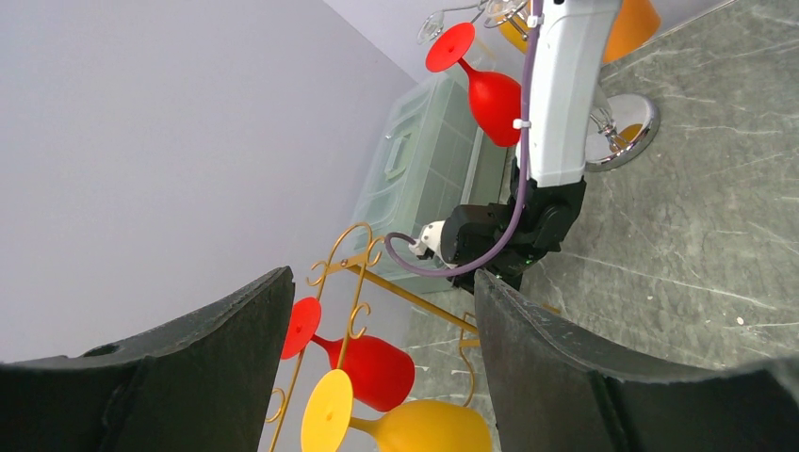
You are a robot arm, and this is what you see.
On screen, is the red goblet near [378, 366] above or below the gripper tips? below
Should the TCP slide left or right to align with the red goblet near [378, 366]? left
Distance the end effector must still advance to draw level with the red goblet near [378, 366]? about 4.2 inches
